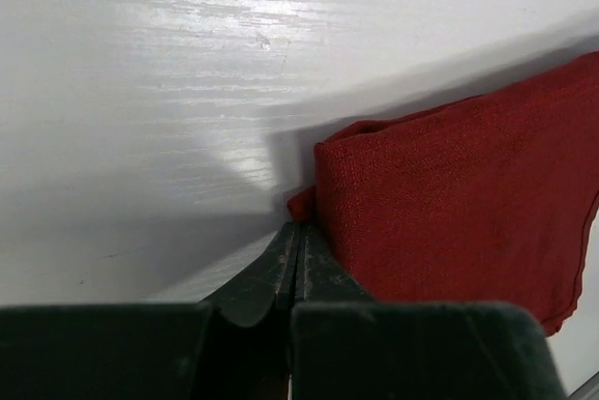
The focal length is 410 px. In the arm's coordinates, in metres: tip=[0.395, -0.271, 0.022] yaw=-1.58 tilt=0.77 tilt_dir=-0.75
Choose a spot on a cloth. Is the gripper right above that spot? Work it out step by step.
Cloth: at (467, 200)
Going straight down, the gripper lands at: (289, 221)
Gap right in the image ≈ 0.091 m
Gap up in the image ≈ -0.008 m, ignoring height (the point only appears above the landing spot because of the viewpoint)
Image right, in the arm's axes = (cos(yaw), sin(yaw)) = (cos(-1.58), sin(-1.58)) = (-0.009, -1.000)
Image up, in the arm's axes = (-sin(yaw), cos(yaw)) = (1.000, -0.009)
Move = gap right × image right + gap up × image up = 0.091 × (-0.009, -1.000) + (-0.008) × (1.000, -0.009) = (-0.009, -0.091) m
New position = tip + move = (0.395, -0.271) + (-0.009, -0.091) = (0.386, -0.362) m
Length of the move = √((-0.009)² + (-0.091)²) = 0.091 m
Lined up (within 0.02 m)? 0.091 ≥ 0.02, so no
